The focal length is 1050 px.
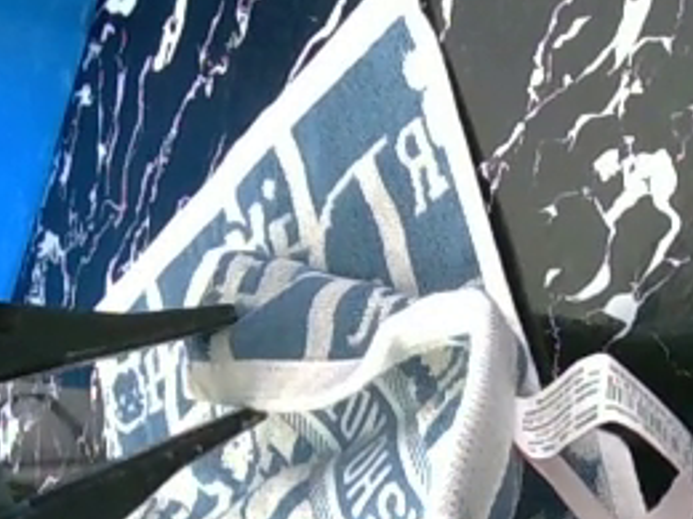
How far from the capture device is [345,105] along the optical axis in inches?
12.95

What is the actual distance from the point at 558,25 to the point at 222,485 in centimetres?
17.4

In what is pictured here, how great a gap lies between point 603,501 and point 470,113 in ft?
0.39

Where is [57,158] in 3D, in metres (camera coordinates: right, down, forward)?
(-0.139, -0.047, 0.535)

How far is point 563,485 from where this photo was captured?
0.675ft

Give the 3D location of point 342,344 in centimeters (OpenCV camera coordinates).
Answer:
(-0.1, 2.4, 28.8)

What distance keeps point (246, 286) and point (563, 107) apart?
123mm

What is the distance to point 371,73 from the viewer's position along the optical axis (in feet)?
1.05

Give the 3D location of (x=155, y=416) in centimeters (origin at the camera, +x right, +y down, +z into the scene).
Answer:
(-7.6, 6.4, 42.4)

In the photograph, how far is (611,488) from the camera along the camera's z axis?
8.23 inches

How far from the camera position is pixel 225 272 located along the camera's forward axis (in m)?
0.36

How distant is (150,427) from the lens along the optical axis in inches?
16.79

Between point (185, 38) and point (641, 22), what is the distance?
228 millimetres

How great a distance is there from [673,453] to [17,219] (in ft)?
1.36

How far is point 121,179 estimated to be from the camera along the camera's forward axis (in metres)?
0.47

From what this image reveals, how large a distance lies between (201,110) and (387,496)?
0.660 feet

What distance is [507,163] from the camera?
0.27 meters

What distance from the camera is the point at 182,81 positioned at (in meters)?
0.43
